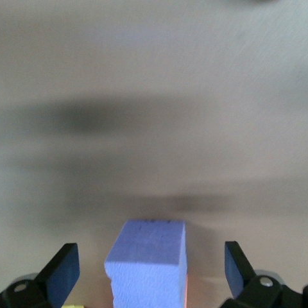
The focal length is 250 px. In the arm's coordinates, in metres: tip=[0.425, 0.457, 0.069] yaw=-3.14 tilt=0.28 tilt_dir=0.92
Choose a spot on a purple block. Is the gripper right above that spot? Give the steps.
Purple block: pixel (148, 260)
Spot straight below the gripper: (169, 194)
Offset right in the image ≈ -0.009 m
Offset up in the image ≈ -0.028 m
Image right, in the arm's axes = (cos(yaw), sin(yaw)) = (cos(-3.14), sin(-3.14)) = (-1.000, -0.002)
Image up, in the arm's axes = (-sin(yaw), cos(yaw)) = (0.002, -1.000)
Move = offset right × image right + offset up × image up = -0.009 × (-1.000, -0.002) + (-0.028) × (0.002, -1.000) = (0.009, 0.028) m
Target = tip + move = (0.425, 0.457) + (0.009, 0.028) = (0.434, 0.485) m
Length of the move = √(0.009² + 0.028²) = 0.029 m
Lined up (within 0.02 m)? 0.029 ≥ 0.02, so no
